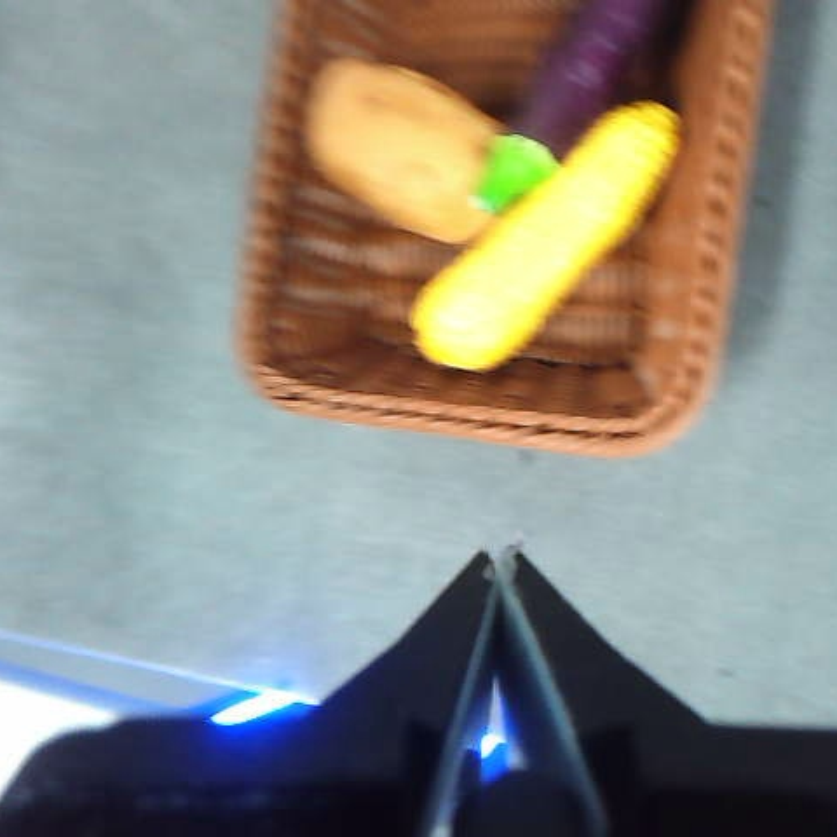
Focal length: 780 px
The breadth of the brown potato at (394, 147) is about 0.052 m.
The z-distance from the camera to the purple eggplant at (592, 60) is 0.290 m.
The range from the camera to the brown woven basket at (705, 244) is 0.273 m.
